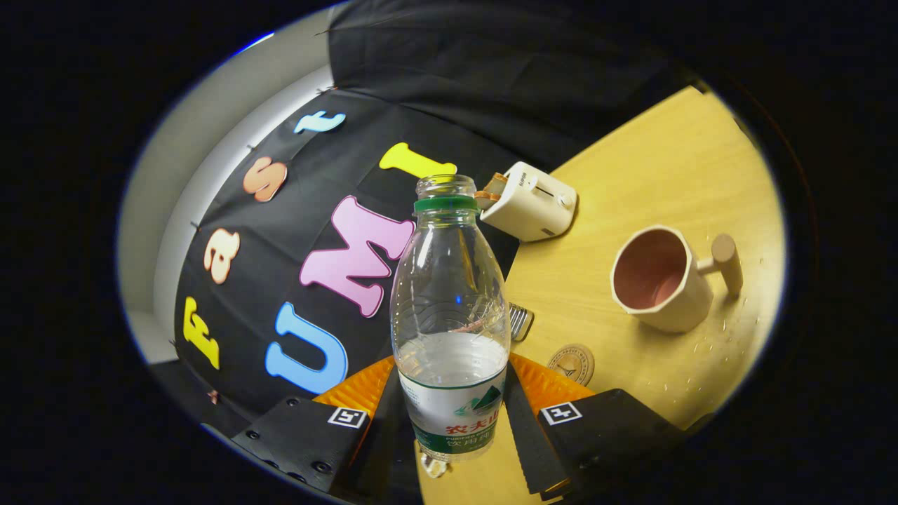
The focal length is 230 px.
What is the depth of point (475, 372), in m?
0.091
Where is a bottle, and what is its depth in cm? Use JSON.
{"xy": [450, 328], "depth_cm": 9.2}
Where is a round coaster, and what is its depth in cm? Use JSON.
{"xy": [572, 362], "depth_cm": 26.8}
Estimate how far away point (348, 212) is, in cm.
66.2
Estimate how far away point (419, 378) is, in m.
0.092
